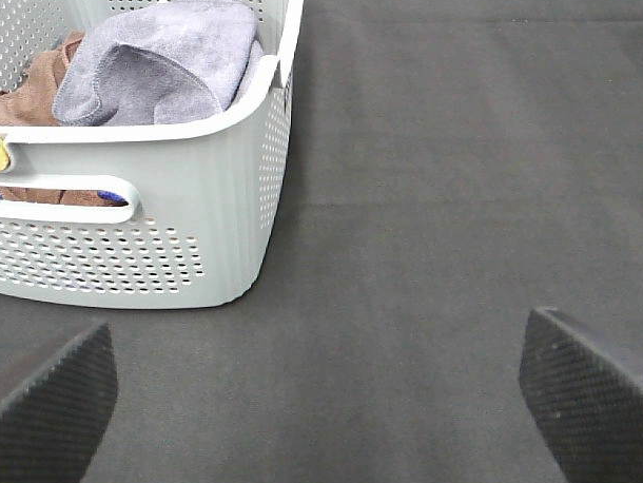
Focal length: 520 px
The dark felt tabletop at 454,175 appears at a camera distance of 502 millimetres.
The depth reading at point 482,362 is 390 millimetres.
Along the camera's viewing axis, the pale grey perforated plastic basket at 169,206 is 292 millimetres out.
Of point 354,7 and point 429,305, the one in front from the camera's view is point 429,305.
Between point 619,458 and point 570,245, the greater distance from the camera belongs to point 570,245.
